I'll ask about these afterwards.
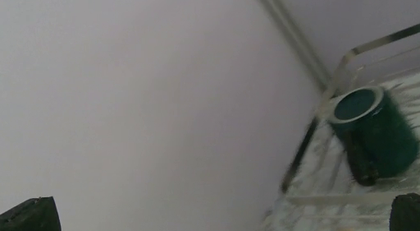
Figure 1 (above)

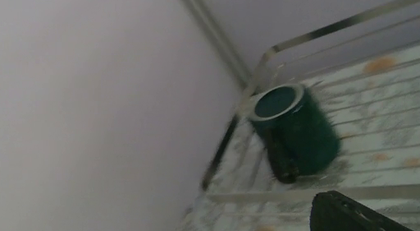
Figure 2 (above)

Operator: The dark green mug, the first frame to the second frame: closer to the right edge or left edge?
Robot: left edge
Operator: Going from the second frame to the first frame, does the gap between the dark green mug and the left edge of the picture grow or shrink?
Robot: grow
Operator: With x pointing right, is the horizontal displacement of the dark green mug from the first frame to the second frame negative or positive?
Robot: negative
